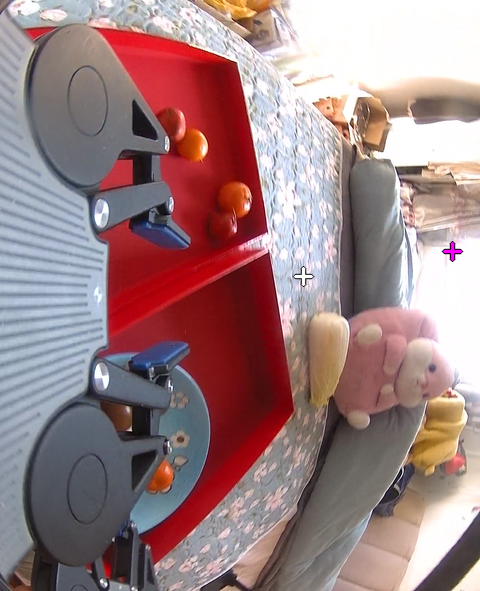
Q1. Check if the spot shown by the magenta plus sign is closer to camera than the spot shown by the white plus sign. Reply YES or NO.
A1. NO

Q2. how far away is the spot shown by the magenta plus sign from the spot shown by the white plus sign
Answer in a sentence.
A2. Measured point to point, the spot shown by the white plus sign and the spot shown by the magenta plus sign are 2173 millimeters apart.

